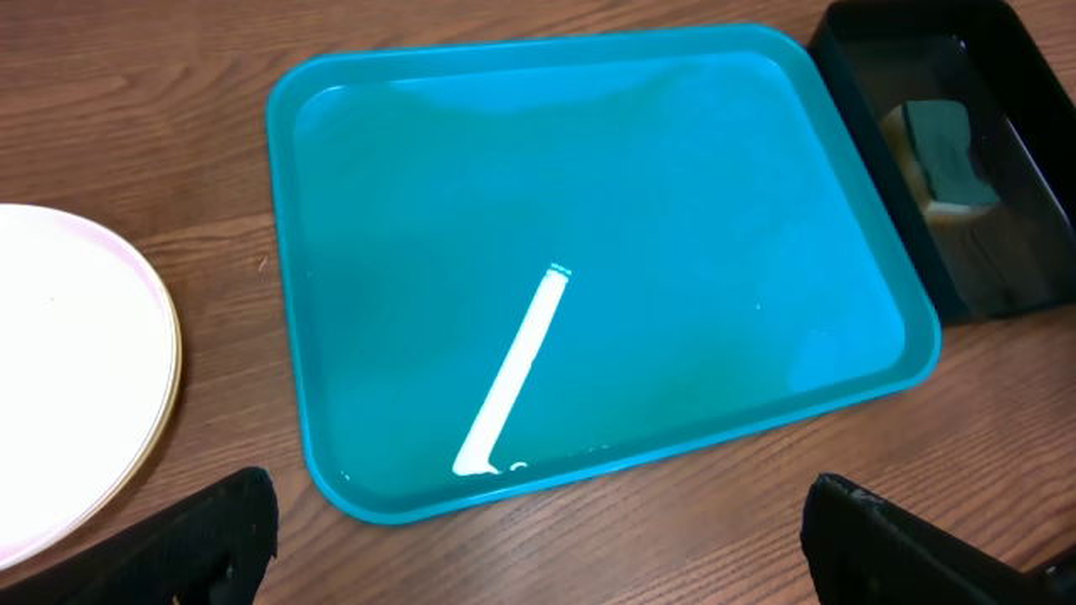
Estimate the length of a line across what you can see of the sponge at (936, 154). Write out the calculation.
Actual size ~ 9.9 cm
Edge pixels: (917, 101), (960, 221)
Apparent size = sqrt((960 - 917)**2 + (221 - 101)**2) = 127 px
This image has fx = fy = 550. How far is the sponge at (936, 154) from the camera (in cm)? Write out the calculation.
Distance from the camera = focal length * actual size / apparent size = 550 * 9.9 / 127 = 42.9 cm
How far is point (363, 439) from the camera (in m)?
0.30
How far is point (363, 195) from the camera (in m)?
0.35
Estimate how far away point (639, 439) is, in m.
0.32
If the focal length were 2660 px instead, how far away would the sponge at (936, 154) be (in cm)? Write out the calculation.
Distance from the camera = focal length * actual size / apparent size = 2660 * 9.9 / 127 = 207.4 cm
